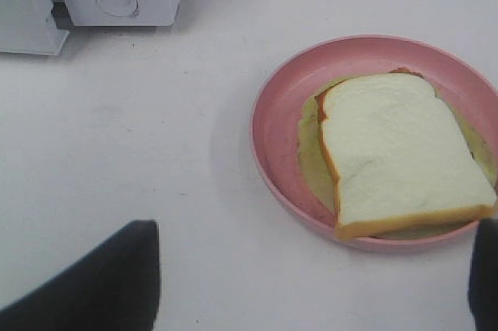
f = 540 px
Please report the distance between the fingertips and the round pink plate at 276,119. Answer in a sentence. The gap from the gripper tips to the round pink plate at 276,119 is around 33.4 centimeters.
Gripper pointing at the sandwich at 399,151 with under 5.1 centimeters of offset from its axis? No
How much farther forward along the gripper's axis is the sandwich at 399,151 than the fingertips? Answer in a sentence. Along the tool axis, the sandwich at 399,151 sits beyond the tool tip by 24.4 centimeters.
